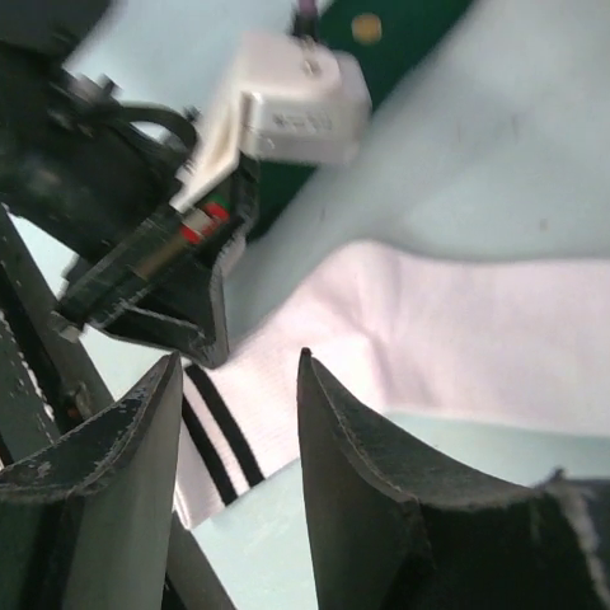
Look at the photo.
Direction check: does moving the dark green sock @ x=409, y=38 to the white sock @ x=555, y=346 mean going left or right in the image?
right
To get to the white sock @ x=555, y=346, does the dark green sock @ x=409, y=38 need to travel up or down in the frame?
down
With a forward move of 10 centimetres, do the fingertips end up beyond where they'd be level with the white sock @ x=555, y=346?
yep
